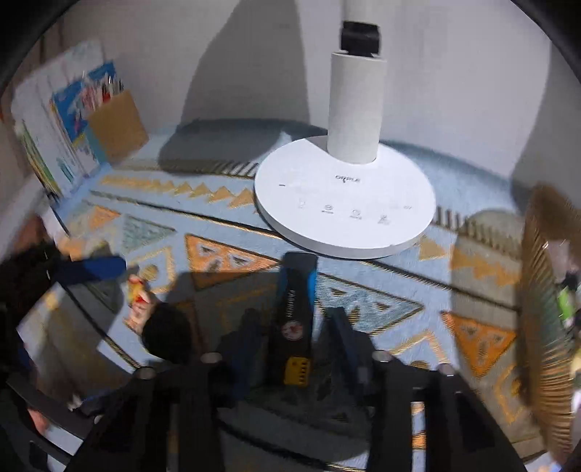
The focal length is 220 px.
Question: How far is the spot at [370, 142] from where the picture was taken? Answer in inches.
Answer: Roughly 6.7 in.

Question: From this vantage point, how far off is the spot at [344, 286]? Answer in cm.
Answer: It's 13.7 cm away.

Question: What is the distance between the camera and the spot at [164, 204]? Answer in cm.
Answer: It's about 19.7 cm away.

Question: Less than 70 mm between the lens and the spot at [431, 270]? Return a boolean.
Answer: False

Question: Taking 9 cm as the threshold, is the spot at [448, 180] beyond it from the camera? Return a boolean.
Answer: True

